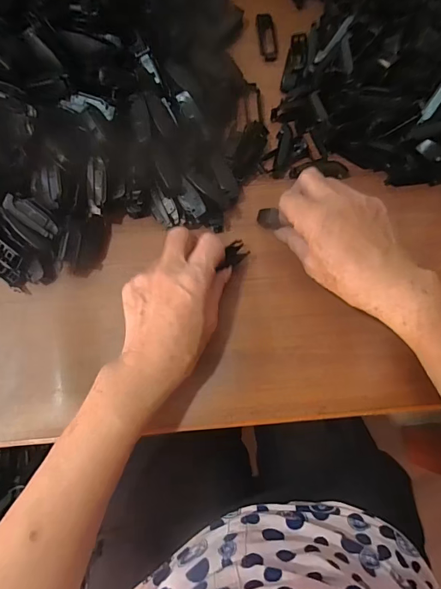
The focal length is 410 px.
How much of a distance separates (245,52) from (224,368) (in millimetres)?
331

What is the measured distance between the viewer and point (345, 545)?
39.5cm

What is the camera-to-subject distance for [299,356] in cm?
36.4

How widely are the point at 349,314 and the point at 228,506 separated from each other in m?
0.239

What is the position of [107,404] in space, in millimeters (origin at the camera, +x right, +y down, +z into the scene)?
(-79, 77, 285)

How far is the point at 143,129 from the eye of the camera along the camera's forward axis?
0.352 meters

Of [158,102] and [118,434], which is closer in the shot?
[118,434]

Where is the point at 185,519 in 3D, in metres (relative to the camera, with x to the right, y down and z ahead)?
(-0.036, 0.232, 0.420)

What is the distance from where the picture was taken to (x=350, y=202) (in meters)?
0.321

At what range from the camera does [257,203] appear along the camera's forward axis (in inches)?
15.82

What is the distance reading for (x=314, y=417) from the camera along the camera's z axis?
0.356 metres

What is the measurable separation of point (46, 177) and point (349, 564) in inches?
17.28

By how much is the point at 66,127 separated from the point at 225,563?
0.400 m

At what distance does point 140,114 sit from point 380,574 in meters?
0.468

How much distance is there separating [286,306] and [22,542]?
259 mm

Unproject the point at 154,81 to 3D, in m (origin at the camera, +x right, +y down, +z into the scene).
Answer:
(-0.063, -0.202, 0.388)

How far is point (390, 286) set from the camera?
29.9cm

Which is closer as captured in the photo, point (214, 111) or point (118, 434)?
point (118, 434)

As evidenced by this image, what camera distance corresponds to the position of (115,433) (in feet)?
0.916

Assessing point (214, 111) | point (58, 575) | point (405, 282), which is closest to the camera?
point (58, 575)

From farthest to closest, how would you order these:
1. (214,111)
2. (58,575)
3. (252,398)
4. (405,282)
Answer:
(214,111) > (252,398) > (405,282) > (58,575)

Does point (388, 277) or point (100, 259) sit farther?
point (100, 259)

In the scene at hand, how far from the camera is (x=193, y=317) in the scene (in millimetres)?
307
